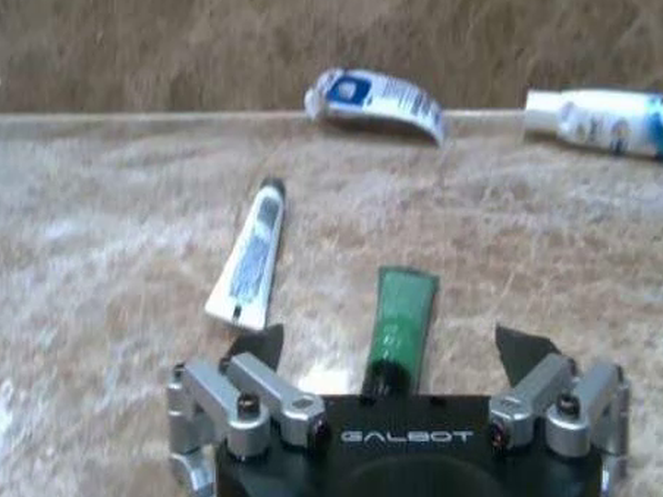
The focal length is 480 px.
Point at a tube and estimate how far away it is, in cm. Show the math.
Pixel: (407, 291)
Edge pixels: (373, 330), (426, 337)
Span in the image = √((426 - 373)² + (337 - 330)²) = 53 px
True span ≈ 2.8 cm
Depth = focal length × true span / span in the image = 480 × 2.8 / 53 = 25.4 cm
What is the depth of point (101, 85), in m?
0.540
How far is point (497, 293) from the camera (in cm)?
28.6
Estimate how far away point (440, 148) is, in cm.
43.6
